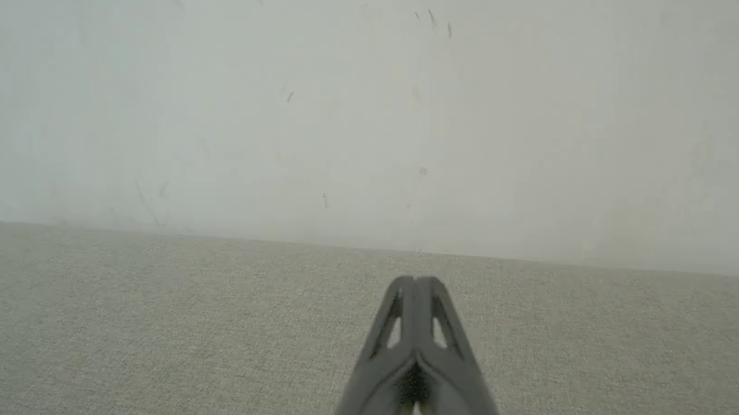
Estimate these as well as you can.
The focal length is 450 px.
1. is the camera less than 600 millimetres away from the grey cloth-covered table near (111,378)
yes
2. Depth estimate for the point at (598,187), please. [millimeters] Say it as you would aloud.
four hundred seventy-seven millimetres
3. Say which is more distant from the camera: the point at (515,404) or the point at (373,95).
the point at (373,95)
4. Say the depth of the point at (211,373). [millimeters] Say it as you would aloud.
two hundred eighty-two millimetres
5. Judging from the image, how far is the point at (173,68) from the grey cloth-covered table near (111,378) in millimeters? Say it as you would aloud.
three hundred ninety-one millimetres
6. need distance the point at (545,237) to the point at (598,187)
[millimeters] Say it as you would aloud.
eighty-two millimetres
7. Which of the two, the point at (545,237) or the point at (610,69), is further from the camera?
the point at (545,237)
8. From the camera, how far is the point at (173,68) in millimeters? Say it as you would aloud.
five hundred sixty-four millimetres
